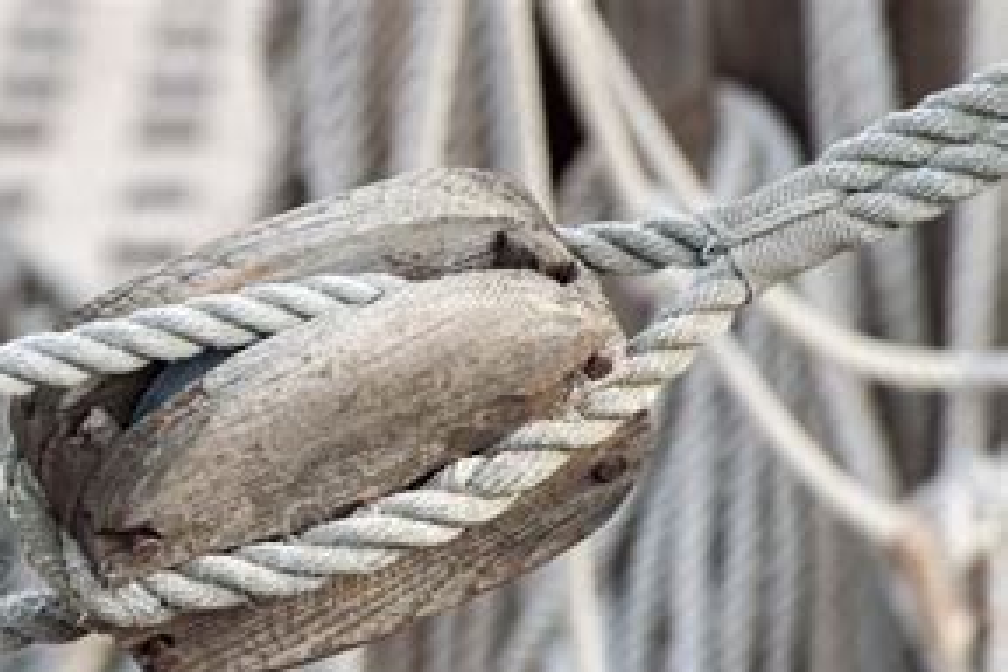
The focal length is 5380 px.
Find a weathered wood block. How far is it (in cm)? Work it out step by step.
Pixel: (341, 414)
Opposite edges: (82, 547), (593, 288)
Size in the image = sqrt((593 - 82)^2 + (547 - 288)^2) = 573 px
True size: about 18.5 cm
Distance = focal length * true size / size in the image = 5380 * 18.5 / 573 = 173.7 cm
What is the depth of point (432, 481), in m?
1.744
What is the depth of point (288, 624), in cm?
176.4
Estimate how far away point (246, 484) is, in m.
1.718
